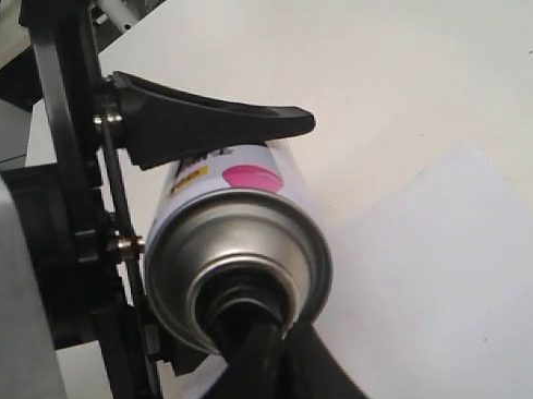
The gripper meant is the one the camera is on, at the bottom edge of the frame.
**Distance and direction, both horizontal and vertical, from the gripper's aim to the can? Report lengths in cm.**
left 1.3, up 1.6

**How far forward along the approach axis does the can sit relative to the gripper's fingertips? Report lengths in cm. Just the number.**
5.6

